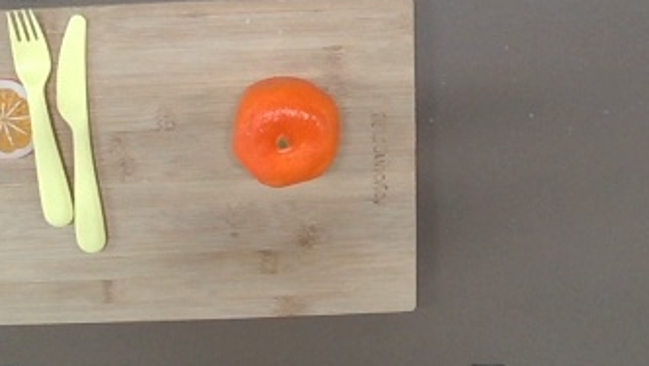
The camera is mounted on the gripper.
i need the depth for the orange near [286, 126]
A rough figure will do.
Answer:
~49 centimetres
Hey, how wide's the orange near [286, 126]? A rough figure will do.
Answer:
~7 centimetres
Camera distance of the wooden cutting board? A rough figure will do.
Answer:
~56 centimetres
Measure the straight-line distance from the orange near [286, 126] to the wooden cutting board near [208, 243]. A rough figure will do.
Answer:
~13 centimetres
